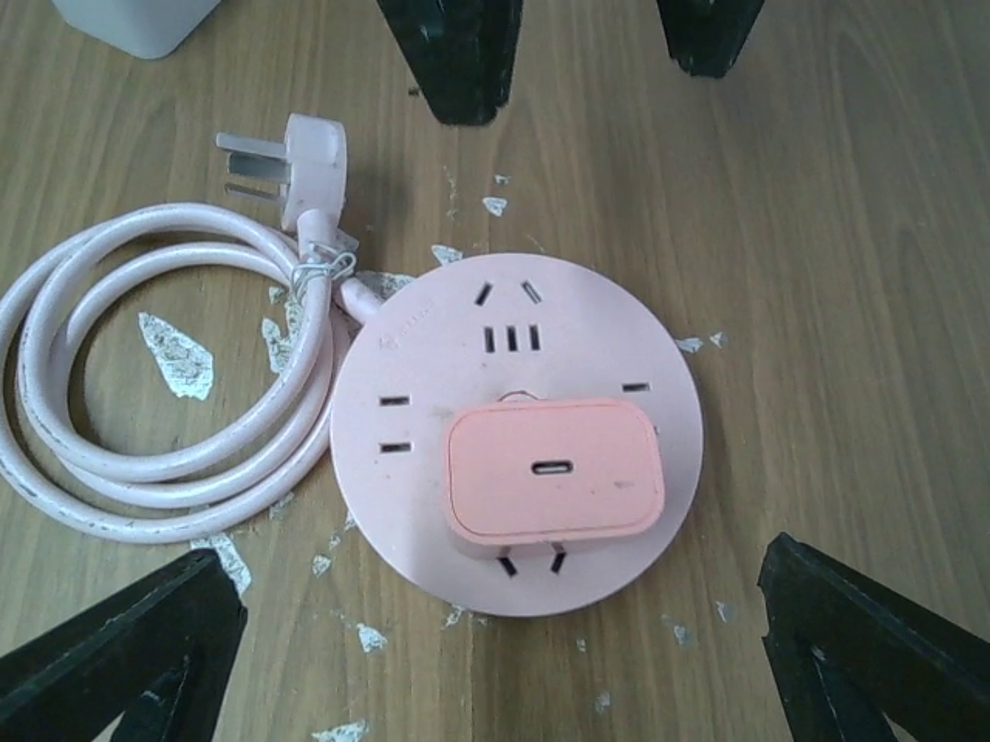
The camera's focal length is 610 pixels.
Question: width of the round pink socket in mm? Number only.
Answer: 98

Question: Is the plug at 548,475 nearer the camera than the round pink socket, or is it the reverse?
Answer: plug

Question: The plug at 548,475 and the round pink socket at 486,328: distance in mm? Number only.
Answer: 65

